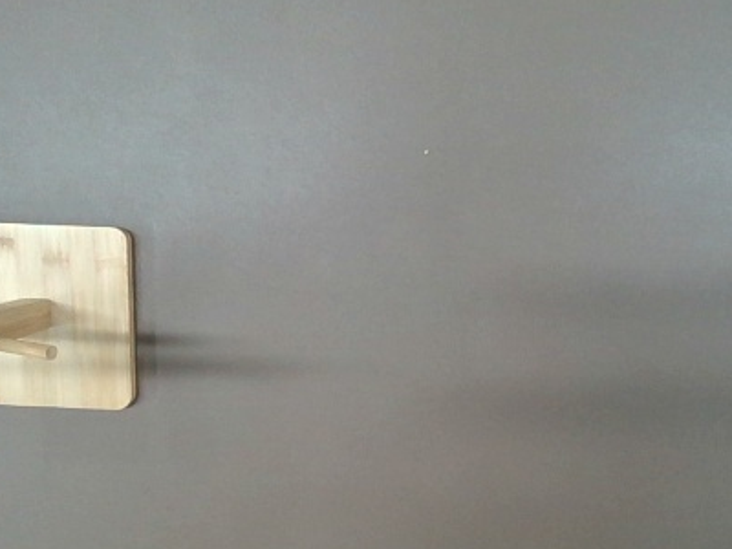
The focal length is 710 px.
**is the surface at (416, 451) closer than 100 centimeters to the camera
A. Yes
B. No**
A

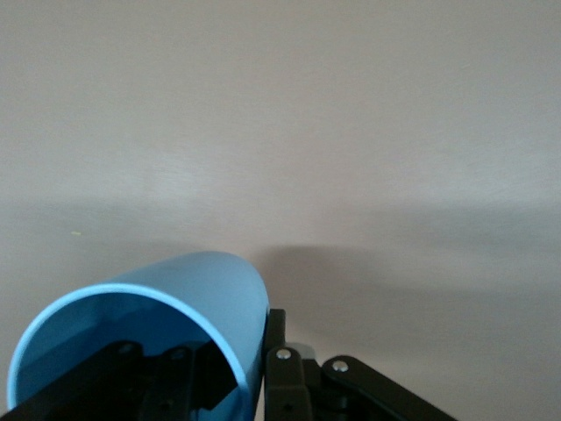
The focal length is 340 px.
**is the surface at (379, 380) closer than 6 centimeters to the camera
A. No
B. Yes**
A

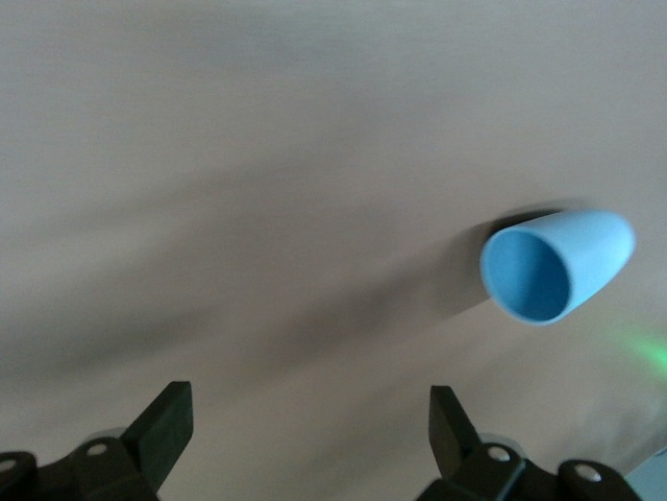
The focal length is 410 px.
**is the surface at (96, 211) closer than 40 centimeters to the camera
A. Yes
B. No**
A

